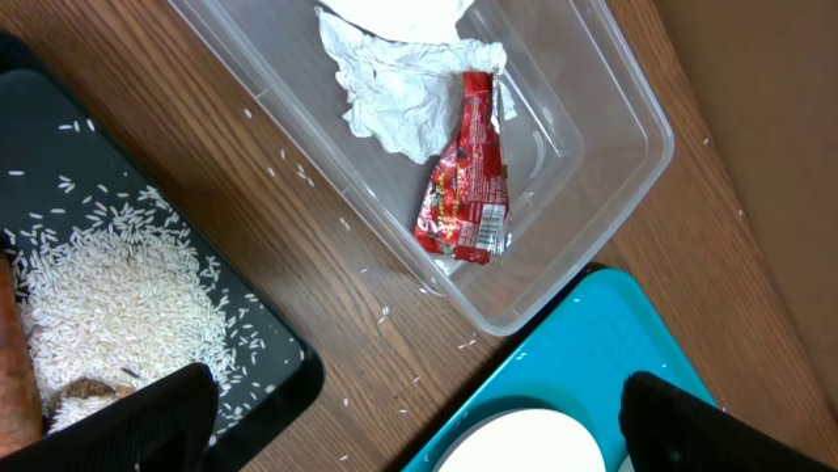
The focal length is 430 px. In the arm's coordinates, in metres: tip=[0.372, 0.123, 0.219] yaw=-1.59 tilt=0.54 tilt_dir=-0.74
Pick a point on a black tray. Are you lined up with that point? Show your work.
Black tray: pixel (47, 151)
Going straight down, the gripper lands at: (302, 266)
Gap right in the image ~ -0.144 m
Gap up in the image ~ 0.072 m
Image right, in the arm's axes = (cos(yaw), sin(yaw)) = (cos(-1.59), sin(-1.59)) = (-0.019, -1.000)
Image up, in the arm's axes = (-sin(yaw), cos(yaw)) = (1.000, -0.019)
Move = gap right * image right + gap up * image up = -0.144 * (-0.019, -1.000) + 0.072 * (1.000, -0.019) = (0.075, 0.143) m
Target = tip + move = (0.372, 0.123) + (0.075, 0.143) = (0.447, 0.266) m
Length of the move = sqrt(0.075**2 + 0.143**2) = 0.161 m
Lined up (within 0.02 m)? 0.161 >= 0.02, so no
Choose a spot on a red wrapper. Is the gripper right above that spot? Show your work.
Red wrapper: pixel (461, 224)
Going straight down, the gripper lands at: (302, 266)
Gap right in the image ~ 0.109 m
Gap up in the image ~ 0.030 m
Image right, in the arm's axes = (cos(yaw), sin(yaw)) = (cos(-1.59), sin(-1.59)) = (-0.019, -1.000)
Image up, in the arm's axes = (-sin(yaw), cos(yaw)) = (1.000, -0.019)
Move = gap right * image right + gap up * image up = 0.109 * (-0.019, -1.000) + 0.030 * (1.000, -0.019) = (0.028, -0.110) m
Target = tip + move = (0.372, 0.123) + (0.028, -0.110) = (0.400, 0.013) m
Length of the move = sqrt(0.028**2 + (-0.110)**2) = 0.114 m
Lined up (within 0.02 m)? 0.114 >= 0.02, so no
